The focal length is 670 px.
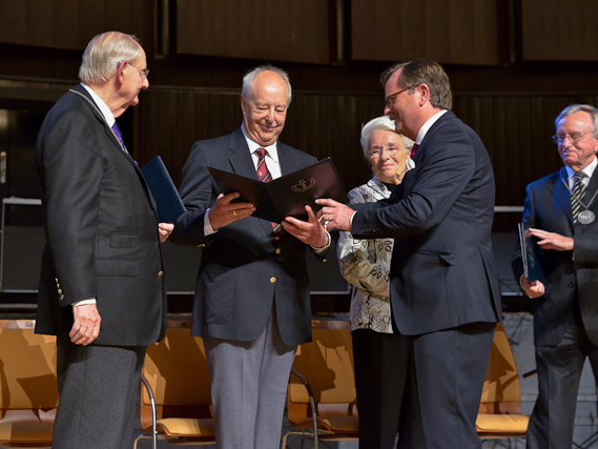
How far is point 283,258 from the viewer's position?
2459 millimetres

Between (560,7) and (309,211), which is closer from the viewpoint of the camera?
(309,211)

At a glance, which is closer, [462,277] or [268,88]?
[462,277]

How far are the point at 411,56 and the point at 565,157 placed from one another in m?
4.28

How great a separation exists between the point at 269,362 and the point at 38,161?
41.1 inches

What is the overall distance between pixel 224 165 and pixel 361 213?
0.57 m

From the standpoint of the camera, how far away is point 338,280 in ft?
17.1

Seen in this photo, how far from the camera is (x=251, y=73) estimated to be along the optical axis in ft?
8.57

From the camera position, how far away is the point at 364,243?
2714 millimetres

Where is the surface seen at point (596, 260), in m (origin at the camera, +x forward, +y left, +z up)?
(3.04, -1.35, -0.16)

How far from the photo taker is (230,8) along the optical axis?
7.12 m

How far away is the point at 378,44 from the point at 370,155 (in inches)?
185

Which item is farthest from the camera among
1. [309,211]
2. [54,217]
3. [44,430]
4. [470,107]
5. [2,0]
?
[470,107]

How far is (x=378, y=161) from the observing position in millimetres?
2893

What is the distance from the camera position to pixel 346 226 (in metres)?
2.31

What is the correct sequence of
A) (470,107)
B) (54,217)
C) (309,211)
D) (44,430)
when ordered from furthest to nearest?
(470,107), (44,430), (309,211), (54,217)

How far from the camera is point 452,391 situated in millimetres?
2085

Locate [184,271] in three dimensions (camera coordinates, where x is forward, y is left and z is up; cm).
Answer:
(521, 89, -37)

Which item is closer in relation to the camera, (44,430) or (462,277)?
(462,277)

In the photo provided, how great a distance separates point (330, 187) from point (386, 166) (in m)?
0.72

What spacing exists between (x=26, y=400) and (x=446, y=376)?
6.60ft

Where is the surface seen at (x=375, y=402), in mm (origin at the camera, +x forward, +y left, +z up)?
(2667, -306, -707)

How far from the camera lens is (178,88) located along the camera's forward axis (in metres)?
7.41
